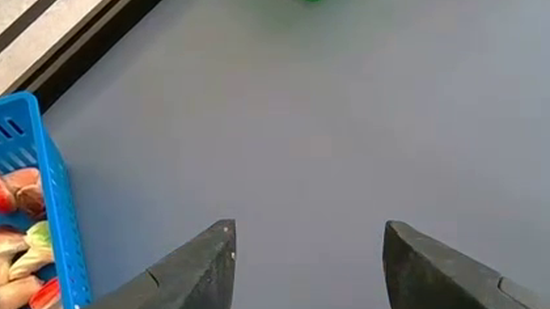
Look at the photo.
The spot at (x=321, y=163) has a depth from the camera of 0.25m.
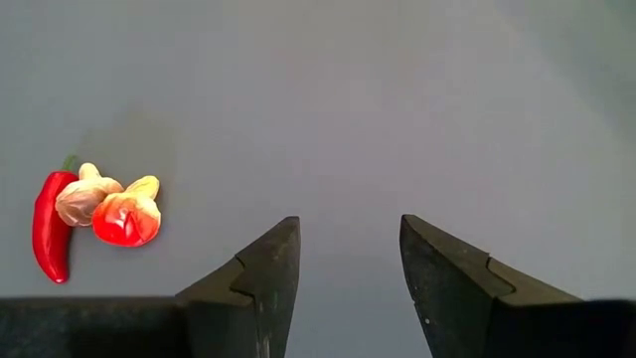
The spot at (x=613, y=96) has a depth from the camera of 0.17m.
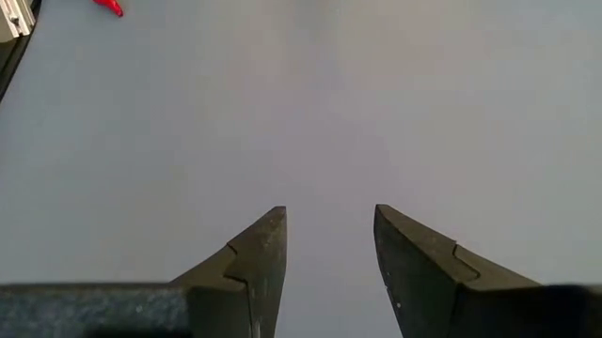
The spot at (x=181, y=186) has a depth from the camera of 0.23m.
